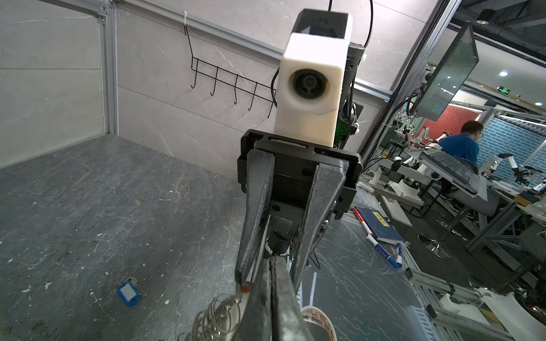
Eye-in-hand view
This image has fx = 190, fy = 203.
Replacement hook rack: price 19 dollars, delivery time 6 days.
More than 40 centimetres between the camera and the point at (442, 304)? Answer in JSON.
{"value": true}
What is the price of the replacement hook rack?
The replacement hook rack is priced at 19 dollars.
what's the real distance the point at (66, 63) to the point at (442, 304)
In centimeters, please. Answer in JSON.
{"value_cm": 136.3}
Need the closer of the point at (319, 322) and the point at (128, 290) to the camera. Answer in JSON.
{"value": "point at (128, 290)"}
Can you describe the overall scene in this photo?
A robotic gripper with dark fingers and a white camera-like housing hangs over a scuffed grey surface with light panels behind it. To the right, a person in a blue top sits in a busy workspace with desks, equipment and a monitor.
What's the spatial distance between the point at (319, 322) and the point at (128, 290), in centimeters? Answer in JSON.
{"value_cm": 39.9}
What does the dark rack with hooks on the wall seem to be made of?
Metal wire
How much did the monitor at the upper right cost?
The photo doesn't show what the monitor cost, so I can't tell.
